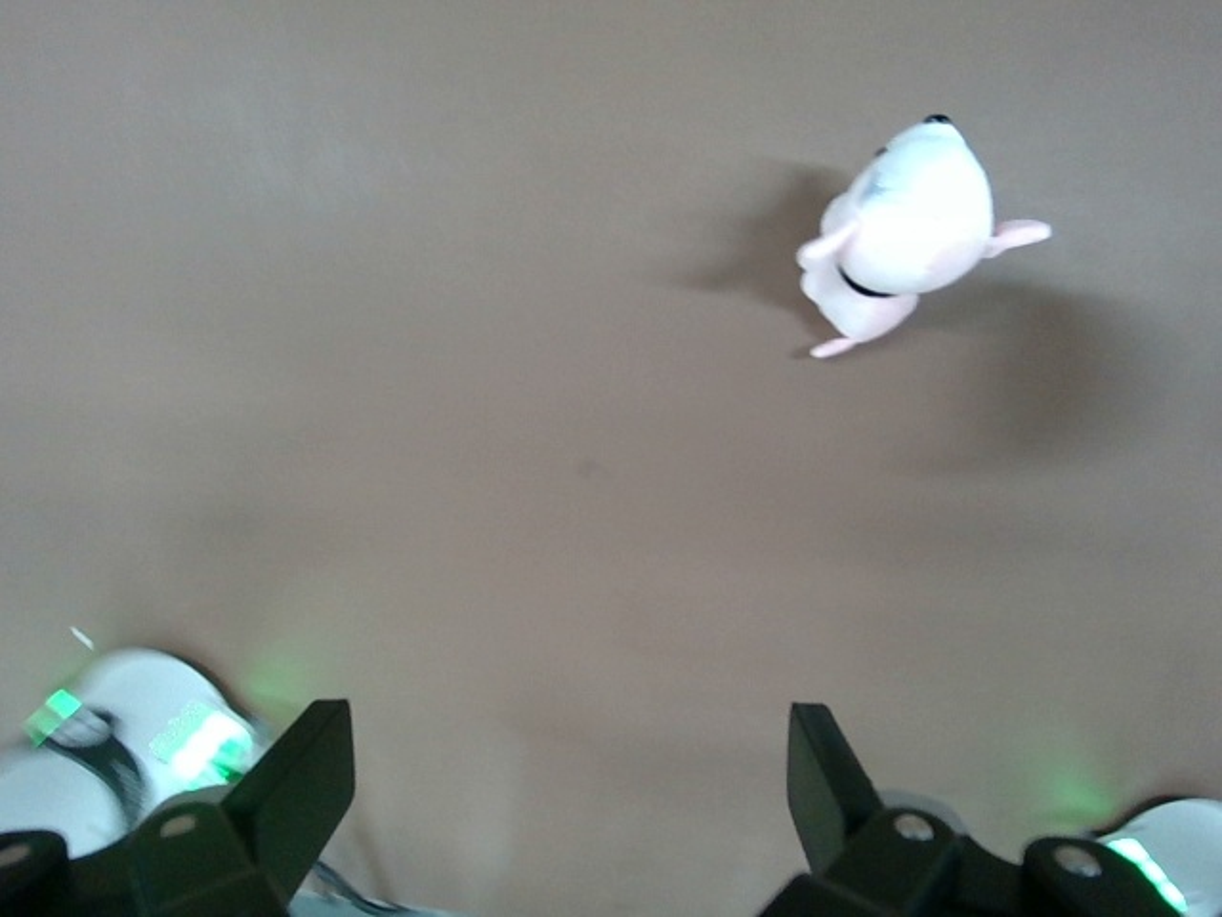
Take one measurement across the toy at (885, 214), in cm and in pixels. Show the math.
Physical span ≈ 9.3 cm
Endpoints: (861, 173), (930, 290)
Apparent span = √((930 − 861)² + (290 − 173)²) = 136 px
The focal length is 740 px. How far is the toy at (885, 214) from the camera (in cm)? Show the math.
Depth = focal length × physical span ÷ apparent span = 740 × 9.3 ÷ 136 = 50.6 cm
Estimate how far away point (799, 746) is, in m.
0.140
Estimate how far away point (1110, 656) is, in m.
0.714
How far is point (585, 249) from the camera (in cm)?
63.5
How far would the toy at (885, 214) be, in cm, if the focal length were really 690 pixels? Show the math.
Depth = focal length × physical span ÷ apparent span = 690 × 9.3 ÷ 136 = 47.2 cm
